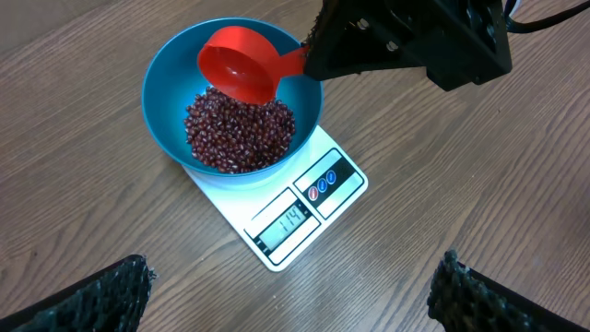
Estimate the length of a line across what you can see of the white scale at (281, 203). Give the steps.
Physical size ≈ 15.1 cm
Opposite edges: (229, 222), (328, 136)
Size in the image = √((328 − 229)² + (222 − 136)²) = 131 px
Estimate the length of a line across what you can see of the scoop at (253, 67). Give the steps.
Physical size ≈ 6.4 cm
Opposite edges: (201, 50), (283, 77)
Size in the image = √((283 − 201)² + (77 − 50)²) = 86 px
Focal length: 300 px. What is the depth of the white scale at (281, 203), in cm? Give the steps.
Depth = focal length × physical size ÷ size in the image = 300 × 15.1 ÷ 131 = 34.6 cm
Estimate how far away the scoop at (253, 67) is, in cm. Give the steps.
Depth = focal length × physical size ÷ size in the image = 300 × 6.4 ÷ 86 = 22.3 cm
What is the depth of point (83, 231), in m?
0.32
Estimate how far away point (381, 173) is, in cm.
37.2
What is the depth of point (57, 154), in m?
0.35
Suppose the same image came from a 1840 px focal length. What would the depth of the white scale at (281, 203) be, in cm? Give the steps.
Depth = focal length × physical size ÷ size in the image = 1840 × 15.1 ÷ 131 = 212.1 cm
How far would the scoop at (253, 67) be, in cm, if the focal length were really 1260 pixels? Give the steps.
Depth = focal length × physical size ÷ size in the image = 1260 × 6.4 ÷ 86 = 93.8 cm
